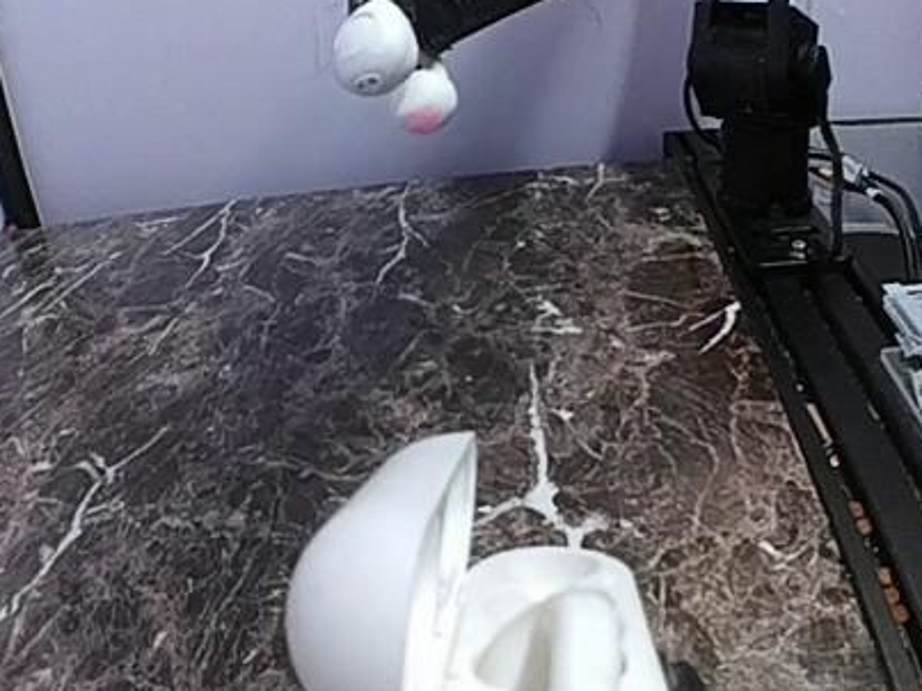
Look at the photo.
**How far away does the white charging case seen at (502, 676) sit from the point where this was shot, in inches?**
around 2.7 inches

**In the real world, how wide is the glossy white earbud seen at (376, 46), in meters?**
around 0.016 meters

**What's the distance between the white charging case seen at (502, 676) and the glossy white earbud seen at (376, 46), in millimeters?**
around 100 millimeters

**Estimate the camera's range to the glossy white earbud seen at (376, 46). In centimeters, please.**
around 12.8 centimeters

